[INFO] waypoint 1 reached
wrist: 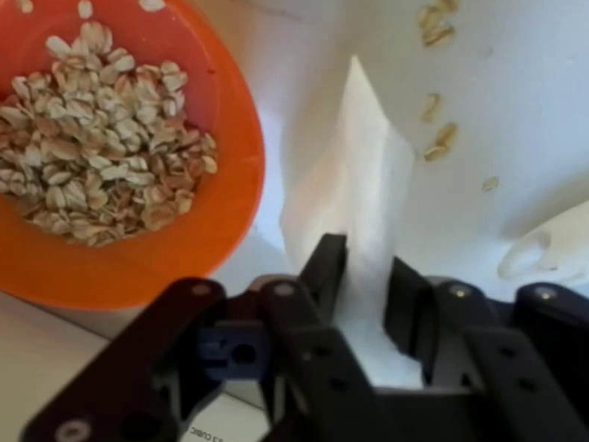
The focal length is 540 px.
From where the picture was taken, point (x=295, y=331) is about 10.5 centimetres away.
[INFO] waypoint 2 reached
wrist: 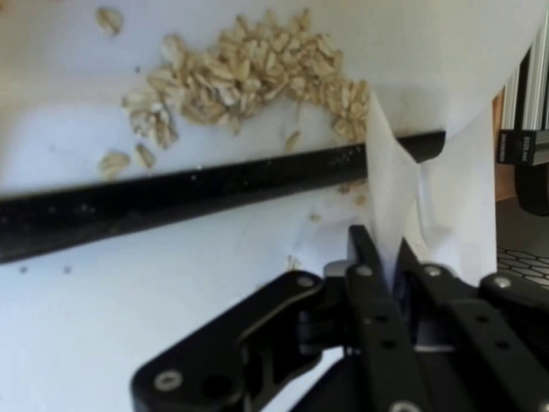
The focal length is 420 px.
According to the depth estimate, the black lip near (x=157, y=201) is 12.7 centimetres from the camera.
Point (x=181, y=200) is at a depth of 13.2 centimetres.
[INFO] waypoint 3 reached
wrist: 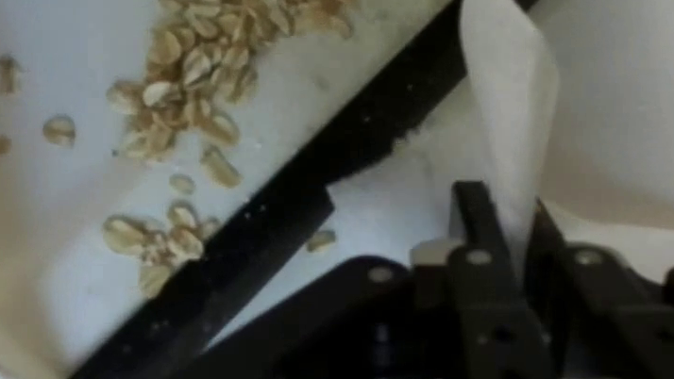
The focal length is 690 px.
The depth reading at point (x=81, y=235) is 16.1 centimetres.
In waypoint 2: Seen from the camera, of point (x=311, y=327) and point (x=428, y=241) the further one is point (x=428, y=241).
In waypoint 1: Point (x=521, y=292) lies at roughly 12.9 centimetres from the camera.
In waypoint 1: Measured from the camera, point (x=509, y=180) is 21.8 centimetres away.
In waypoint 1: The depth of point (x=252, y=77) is 18.8 centimetres.
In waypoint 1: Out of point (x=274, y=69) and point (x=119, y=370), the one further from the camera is point (x=274, y=69).
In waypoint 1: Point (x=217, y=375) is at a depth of 10.8 centimetres.
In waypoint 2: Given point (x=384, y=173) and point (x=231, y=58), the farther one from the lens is point (x=384, y=173).
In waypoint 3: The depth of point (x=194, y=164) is 16.5 centimetres.
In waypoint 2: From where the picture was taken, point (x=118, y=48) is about 11.5 centimetres away.
